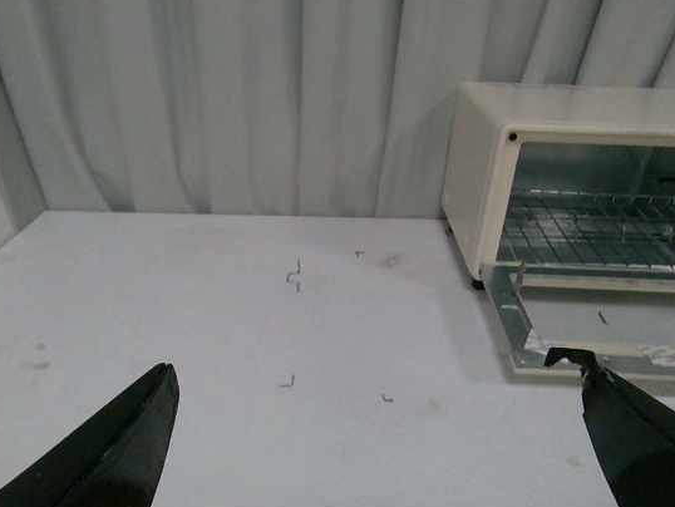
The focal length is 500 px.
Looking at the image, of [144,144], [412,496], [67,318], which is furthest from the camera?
[144,144]

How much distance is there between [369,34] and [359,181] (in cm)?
18.7

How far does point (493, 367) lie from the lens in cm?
48.4

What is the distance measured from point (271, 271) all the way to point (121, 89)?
0.295 m

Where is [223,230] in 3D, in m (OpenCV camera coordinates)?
(-0.157, -0.032, 0.690)

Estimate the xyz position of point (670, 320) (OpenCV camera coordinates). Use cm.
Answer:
(34.7, 7.0, 52.5)

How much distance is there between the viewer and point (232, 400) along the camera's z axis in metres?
0.432

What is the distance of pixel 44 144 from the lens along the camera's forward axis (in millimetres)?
652

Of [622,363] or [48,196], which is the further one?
[48,196]

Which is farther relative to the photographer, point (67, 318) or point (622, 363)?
point (67, 318)

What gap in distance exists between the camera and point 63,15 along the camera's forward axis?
22.79 inches

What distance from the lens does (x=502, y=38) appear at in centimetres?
59.6

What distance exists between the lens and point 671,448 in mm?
77

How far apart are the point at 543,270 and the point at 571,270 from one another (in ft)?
0.090

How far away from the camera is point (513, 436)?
41.3 cm

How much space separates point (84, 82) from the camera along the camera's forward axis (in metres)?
0.618

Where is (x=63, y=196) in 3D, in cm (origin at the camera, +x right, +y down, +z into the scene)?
(-38.8, -8.1, 69.6)

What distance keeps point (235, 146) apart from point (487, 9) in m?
0.345

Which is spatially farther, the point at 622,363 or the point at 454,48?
the point at 454,48

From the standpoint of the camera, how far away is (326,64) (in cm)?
60.2

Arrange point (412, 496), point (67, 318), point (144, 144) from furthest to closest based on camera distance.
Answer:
point (144, 144) → point (67, 318) → point (412, 496)

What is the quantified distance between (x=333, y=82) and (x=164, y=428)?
1.885ft

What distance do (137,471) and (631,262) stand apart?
62.6 centimetres
